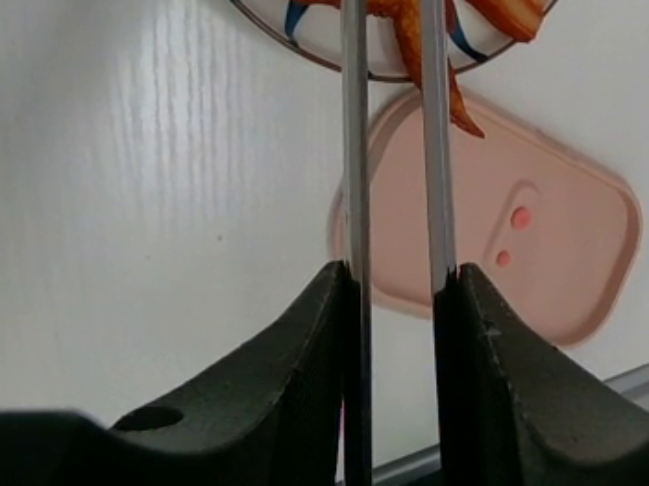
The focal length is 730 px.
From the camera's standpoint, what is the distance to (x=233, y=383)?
90mm

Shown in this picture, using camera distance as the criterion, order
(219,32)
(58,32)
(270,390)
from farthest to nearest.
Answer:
1. (219,32)
2. (58,32)
3. (270,390)

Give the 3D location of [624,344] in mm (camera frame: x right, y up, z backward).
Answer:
(179, -61, -420)

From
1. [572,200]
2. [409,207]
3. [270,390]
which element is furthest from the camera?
[572,200]

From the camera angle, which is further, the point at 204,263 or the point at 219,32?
the point at 204,263

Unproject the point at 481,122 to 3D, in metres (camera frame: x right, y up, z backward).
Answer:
(0.070, 0.054, -0.316)

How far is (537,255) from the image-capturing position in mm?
358

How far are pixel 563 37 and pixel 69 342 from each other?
247mm

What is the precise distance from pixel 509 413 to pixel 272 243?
0.727ft

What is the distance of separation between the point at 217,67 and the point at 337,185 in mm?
69

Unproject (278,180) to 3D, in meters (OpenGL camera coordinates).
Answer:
(-0.017, 0.025, -0.286)

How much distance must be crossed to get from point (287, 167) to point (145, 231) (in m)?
0.058

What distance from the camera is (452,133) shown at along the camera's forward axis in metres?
0.310

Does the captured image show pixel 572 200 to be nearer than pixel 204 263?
No

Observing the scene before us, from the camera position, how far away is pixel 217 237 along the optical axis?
0.282m

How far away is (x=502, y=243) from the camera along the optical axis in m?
0.345

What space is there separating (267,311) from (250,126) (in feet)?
0.252

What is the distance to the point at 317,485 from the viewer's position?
3.72 inches

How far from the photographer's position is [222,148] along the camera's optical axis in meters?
0.271

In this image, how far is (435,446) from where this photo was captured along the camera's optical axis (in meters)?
0.372

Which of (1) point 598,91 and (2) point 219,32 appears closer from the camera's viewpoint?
(2) point 219,32

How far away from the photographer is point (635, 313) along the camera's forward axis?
0.417 meters

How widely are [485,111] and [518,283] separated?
9.5 centimetres
